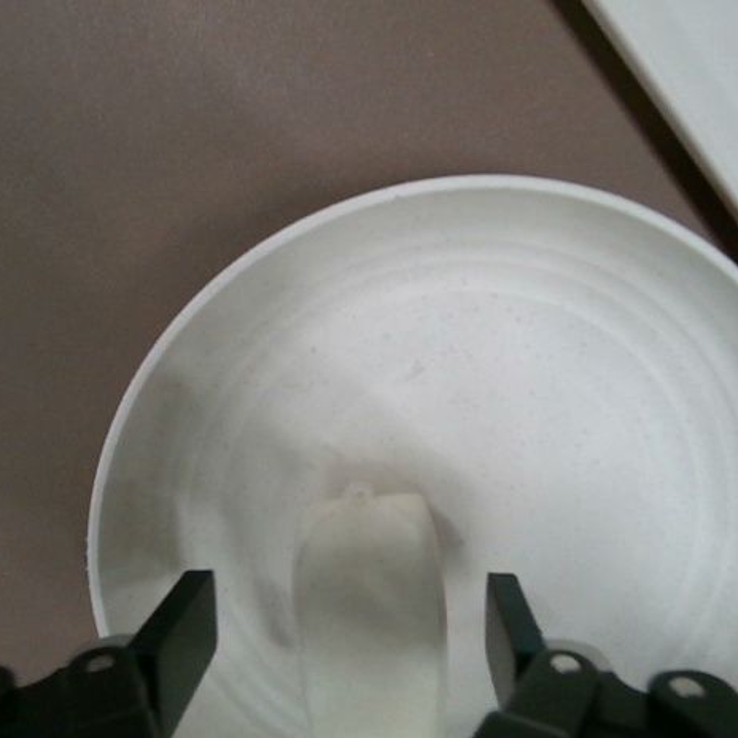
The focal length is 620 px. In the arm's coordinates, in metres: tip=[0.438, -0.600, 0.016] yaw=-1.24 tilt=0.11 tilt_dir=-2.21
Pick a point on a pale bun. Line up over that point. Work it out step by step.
Pale bun: pixel (371, 629)
Where the gripper would land: (349, 621)
Offset right in the picture ≈ 0.005 m
Offset up in the picture ≈ 0.007 m
Picture right, in the arm's axes = (cos(yaw), sin(yaw)) = (cos(-1.24), sin(-1.24)) = (0.325, -0.946)
Picture up, in the arm's axes = (-sin(yaw), cos(yaw)) = (0.946, 0.325)
Move = offset right * picture right + offset up * picture up = 0.005 * (0.325, -0.946) + 0.007 * (0.946, 0.325) = (0.008, -0.002) m
Target = tip + move = (0.438, -0.600) + (0.008, -0.002) = (0.446, -0.602) m
Length of the move = sqrt(0.008^2 + (-0.002)^2) = 0.008 m
Lined up to begin with (within 0.02 m)? 0.008 < 0.02, so yes
